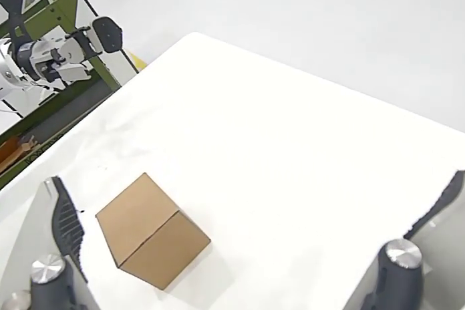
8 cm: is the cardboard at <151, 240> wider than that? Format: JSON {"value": true}
